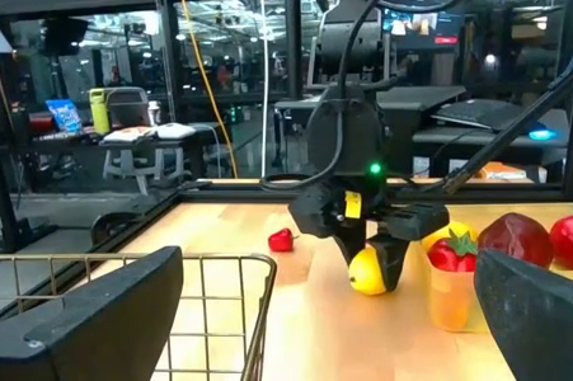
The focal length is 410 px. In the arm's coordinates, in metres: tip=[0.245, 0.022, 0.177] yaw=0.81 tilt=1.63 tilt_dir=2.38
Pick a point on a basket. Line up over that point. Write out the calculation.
Basket: at (229, 281)
Where the gripper would land: below the picture
Offset right in the picture ≈ -0.100 m
Offset up in the picture ≈ 0.356 m
Picture right, in the arm's axes = (cos(yaw), sin(yaw)) = (cos(0.81), sin(0.81)) = (0.689, 0.724)
Picture up, in the arm's axes = (-sin(yaw), cos(yaw)) = (-0.724, 0.689)
Move = offset right × picture right + offset up × picture up = -0.100 × (0.689, 0.724) + 0.356 × (-0.724, 0.689) = (-0.327, 0.173) m
Target = tip + move = (0.245, 0.022) + (-0.327, 0.173) = (-0.082, 0.195) m
Length of the move = √((-0.327)² + 0.173²) = 0.370 m
Lined up to begin with (within 0.02 m)? 0.370 ≥ 0.02, so no
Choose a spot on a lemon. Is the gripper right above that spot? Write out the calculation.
Lemon: at (364, 266)
Where the gripper would land: below the picture
Offset right in the picture ≈ 0.058 m
Offset up in the picture ≈ 0.309 m
Picture right, in the arm's axes = (cos(yaw), sin(yaw)) = (cos(0.81), sin(0.81)) = (0.689, 0.724)
Picture up, in the arm's axes = (-sin(yaw), cos(yaw)) = (-0.724, 0.689)
Move = offset right × picture right + offset up × picture up = 0.058 × (0.689, 0.724) + 0.309 × (-0.724, 0.689) = (-0.184, 0.255) m
Target = tip + move = (0.245, 0.022) + (-0.184, 0.255) = (0.061, 0.277) m
Length of the move = √((-0.184)² + 0.255²) = 0.314 m
Lined up (within 0.02 m)? 0.314 ≥ 0.02, so no
